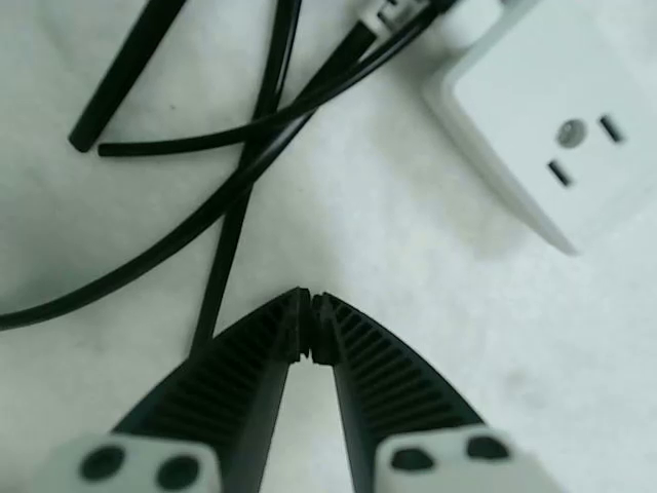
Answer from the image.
Are the camera and the outlet block at pixel x=554, y=114 separated by more than 70 mm? Answer: yes
Are the camera and the point at x=583, y=226 separated by more than 60 mm? Answer: yes
Are the camera and the point at x=194, y=159 separated by more than 90 mm? Answer: yes
Are the camera and the point at x=389, y=324 separated by more than 71 mm? Answer: yes
Are the camera and the point at x=570, y=279 separated by more than 70 mm? Answer: yes
